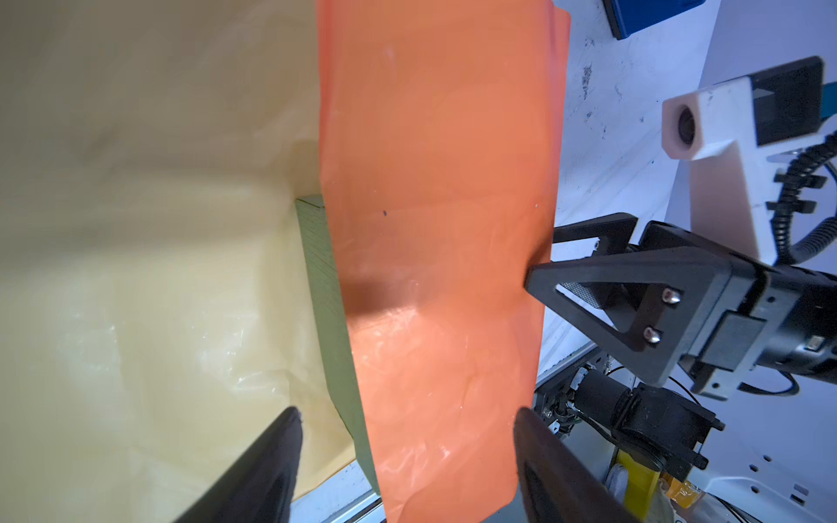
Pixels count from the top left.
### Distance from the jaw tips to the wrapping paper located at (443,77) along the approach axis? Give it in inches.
2in

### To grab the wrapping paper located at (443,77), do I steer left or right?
Right

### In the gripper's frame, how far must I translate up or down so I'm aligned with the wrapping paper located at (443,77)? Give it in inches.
4in up

